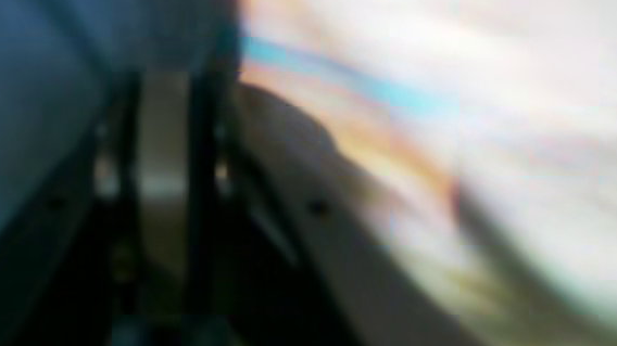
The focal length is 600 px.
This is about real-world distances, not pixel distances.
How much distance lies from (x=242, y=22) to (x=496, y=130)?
0.05 m

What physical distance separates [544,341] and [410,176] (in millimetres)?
38

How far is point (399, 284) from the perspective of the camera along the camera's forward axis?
74 mm

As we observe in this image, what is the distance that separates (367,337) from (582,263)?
0.07 metres

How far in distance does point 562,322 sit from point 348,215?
0.184ft

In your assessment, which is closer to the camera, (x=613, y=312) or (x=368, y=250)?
(x=368, y=250)

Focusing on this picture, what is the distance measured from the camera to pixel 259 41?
0.12 meters

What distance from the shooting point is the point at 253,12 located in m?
0.12

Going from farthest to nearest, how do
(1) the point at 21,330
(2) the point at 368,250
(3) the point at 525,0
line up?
(3) the point at 525,0, (2) the point at 368,250, (1) the point at 21,330

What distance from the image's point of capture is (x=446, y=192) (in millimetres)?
119

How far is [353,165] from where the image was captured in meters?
0.12

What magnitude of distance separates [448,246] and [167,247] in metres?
0.05

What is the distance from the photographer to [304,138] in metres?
0.12

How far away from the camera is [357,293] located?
70mm

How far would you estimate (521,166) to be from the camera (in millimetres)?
116

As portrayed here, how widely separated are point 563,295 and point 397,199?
0.03m

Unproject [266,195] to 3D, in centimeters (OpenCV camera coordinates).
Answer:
(-0.6, 0.3, 8.6)

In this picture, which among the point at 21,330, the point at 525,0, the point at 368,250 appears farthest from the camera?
the point at 525,0

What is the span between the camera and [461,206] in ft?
0.39

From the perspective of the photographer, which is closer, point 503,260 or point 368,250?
point 368,250

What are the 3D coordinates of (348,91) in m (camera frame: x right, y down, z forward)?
(0.007, -0.016, 0.118)

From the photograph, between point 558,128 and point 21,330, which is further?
point 558,128

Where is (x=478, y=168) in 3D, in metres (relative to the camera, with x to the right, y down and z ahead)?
(0.030, -0.001, 0.117)
